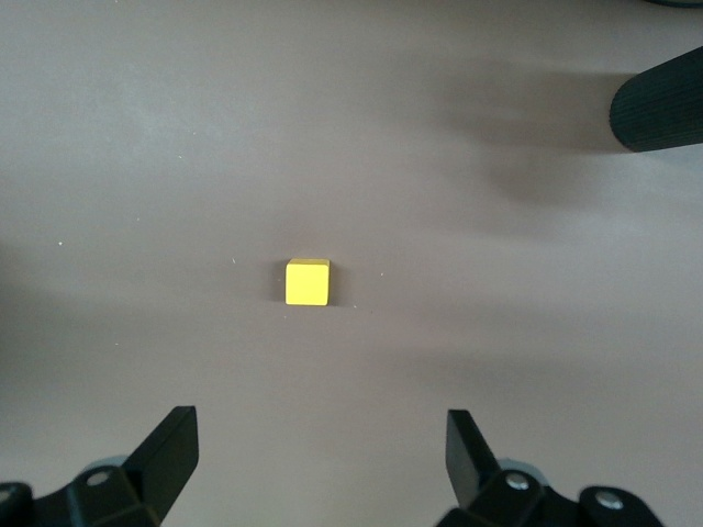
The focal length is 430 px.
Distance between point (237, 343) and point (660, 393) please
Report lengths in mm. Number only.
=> 593
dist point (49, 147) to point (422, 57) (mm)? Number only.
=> 473
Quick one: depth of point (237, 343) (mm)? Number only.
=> 568
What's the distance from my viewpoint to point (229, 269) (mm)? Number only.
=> 551
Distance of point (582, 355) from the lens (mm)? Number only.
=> 582
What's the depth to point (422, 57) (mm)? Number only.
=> 516
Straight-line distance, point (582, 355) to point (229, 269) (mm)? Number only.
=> 493
